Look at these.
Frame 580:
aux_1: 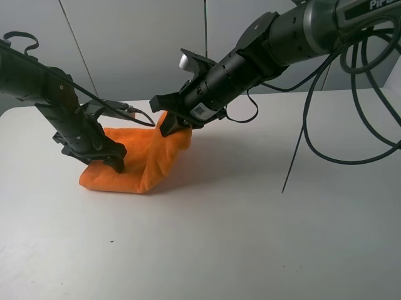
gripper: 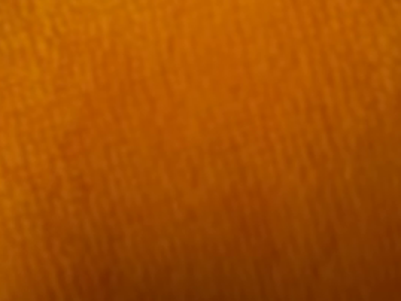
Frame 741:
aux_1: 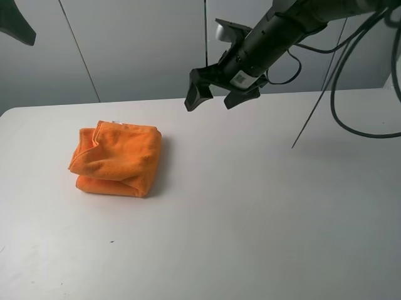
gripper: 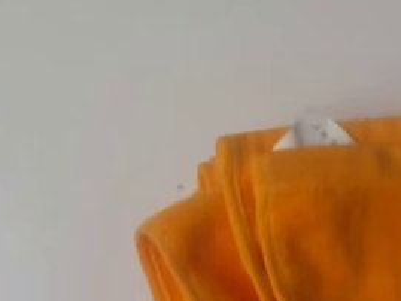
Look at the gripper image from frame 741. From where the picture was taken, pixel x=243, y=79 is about 459 mm away.
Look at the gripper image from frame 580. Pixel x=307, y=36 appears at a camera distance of 110 mm.
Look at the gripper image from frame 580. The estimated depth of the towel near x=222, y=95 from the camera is 112 mm.
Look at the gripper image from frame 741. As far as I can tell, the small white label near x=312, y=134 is 396 mm from the camera.
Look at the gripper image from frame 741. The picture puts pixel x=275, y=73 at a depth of 460 mm.
